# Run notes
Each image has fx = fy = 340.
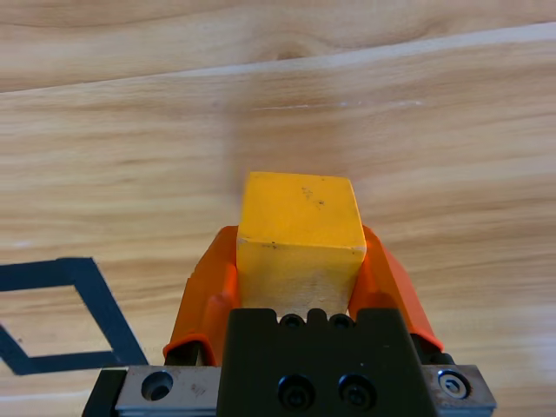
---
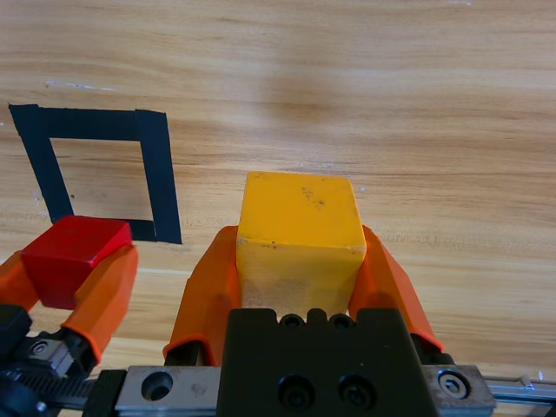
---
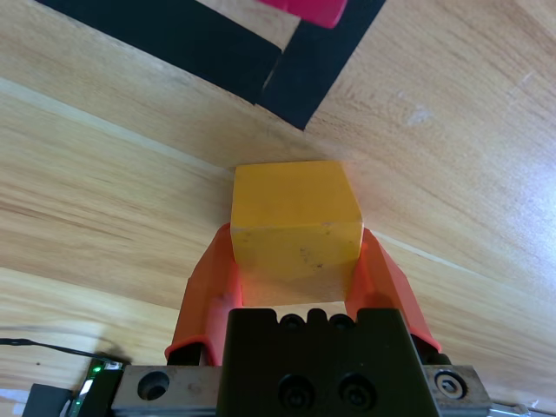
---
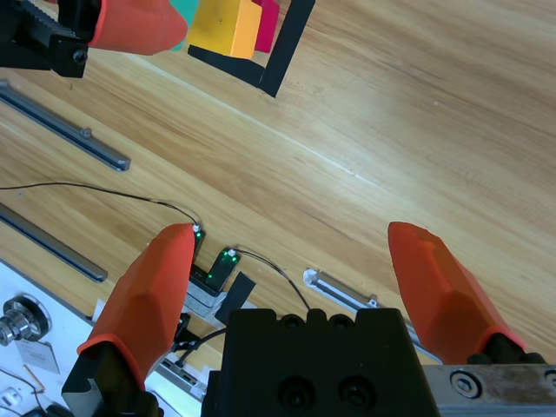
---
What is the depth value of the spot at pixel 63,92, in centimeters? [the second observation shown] 20.9 centimeters
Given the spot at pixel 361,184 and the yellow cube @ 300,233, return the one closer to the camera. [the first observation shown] the yellow cube @ 300,233
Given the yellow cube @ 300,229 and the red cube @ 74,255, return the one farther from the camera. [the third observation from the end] the red cube
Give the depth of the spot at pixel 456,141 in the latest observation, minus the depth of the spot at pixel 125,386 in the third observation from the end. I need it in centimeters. 21.4 centimeters
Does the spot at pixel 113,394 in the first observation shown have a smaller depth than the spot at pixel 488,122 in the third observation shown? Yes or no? yes
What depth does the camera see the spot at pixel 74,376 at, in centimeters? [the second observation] 14.5 centimeters
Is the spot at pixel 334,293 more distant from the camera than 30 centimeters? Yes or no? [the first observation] no
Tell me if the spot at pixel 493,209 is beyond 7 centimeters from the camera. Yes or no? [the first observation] yes
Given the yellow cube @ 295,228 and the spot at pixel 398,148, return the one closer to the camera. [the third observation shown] the yellow cube @ 295,228
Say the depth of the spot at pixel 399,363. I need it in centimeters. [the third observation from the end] 6.9 centimeters
